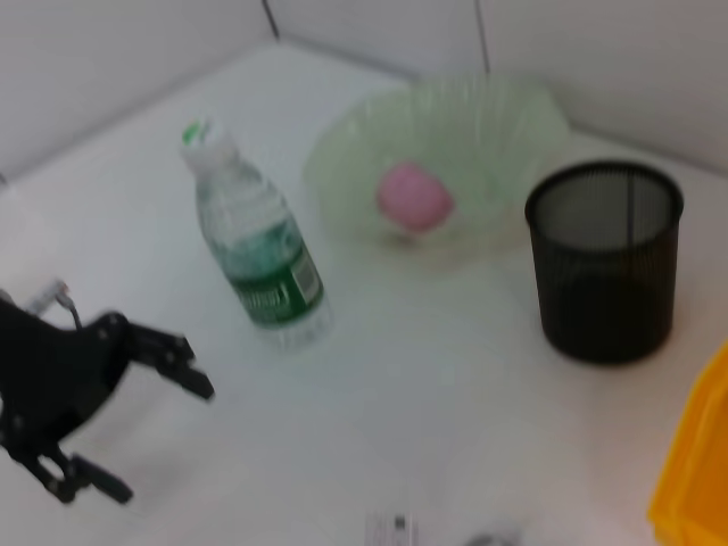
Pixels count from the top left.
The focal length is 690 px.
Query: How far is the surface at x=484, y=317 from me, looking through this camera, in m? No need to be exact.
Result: 0.48 m
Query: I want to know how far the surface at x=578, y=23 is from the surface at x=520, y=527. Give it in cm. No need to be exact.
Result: 39 cm
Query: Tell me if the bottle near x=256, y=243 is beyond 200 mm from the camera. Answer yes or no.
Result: yes
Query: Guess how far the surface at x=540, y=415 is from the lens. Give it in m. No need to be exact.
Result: 0.41 m
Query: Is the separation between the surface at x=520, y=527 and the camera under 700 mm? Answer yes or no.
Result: yes
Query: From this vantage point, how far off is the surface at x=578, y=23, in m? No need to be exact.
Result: 0.54 m
